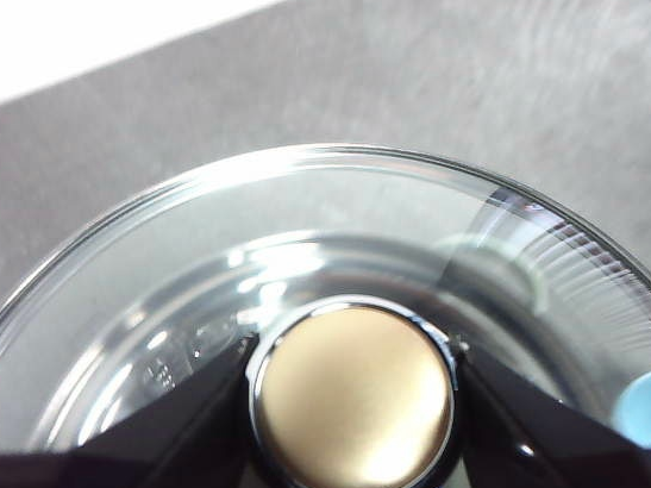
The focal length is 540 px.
- Hey, which is nearer the camera, the spot at pixel (308, 239) or the spot at pixel (543, 448)? Reply in plain English.
- For the spot at pixel (308, 239) versus the spot at pixel (543, 448), closer to the camera is the spot at pixel (543, 448).
- From where the camera sits, does the spot at pixel (340, 104) lie nearer than the spot at pixel (315, 277)?
- no
- At what distance from the camera does the spot at pixel (617, 293) appear (millimeters)? Reply in plain English.
- From where the picture was taken, the spot at pixel (617, 293) is about 173 mm away.
